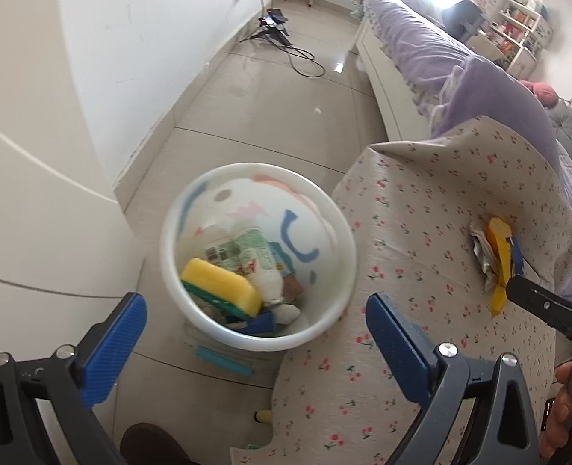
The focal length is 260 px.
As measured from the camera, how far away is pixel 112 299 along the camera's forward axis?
13.16 inches

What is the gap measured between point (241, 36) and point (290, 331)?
1363 millimetres

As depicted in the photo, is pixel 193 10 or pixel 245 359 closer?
pixel 245 359

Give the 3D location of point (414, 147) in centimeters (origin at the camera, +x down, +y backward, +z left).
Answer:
(-11.2, -31.7, -17.9)

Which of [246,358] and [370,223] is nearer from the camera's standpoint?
[370,223]

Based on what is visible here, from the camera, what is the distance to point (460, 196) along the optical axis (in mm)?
348

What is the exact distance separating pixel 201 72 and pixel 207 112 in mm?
164

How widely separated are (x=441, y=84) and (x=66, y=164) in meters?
0.630

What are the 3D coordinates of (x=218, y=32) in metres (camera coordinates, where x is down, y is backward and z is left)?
(-0.733, -0.738, 0.225)

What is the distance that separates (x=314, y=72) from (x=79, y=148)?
1.148m

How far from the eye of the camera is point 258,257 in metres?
0.295

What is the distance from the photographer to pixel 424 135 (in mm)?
595

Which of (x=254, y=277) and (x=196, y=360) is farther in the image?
(x=196, y=360)

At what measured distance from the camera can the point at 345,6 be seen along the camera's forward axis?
2023mm

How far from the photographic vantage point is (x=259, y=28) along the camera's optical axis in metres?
1.091

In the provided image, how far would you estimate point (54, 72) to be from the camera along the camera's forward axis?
0.112m

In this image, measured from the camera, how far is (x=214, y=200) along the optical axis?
28.5 centimetres

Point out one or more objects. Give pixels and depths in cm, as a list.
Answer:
- white bin (258, 252): 29.9 cm
- floor (275, 94): 87.9 cm
- yellow sponge (222, 288): 21.7 cm
- cherry-print cloth (416, 252): 27.1 cm
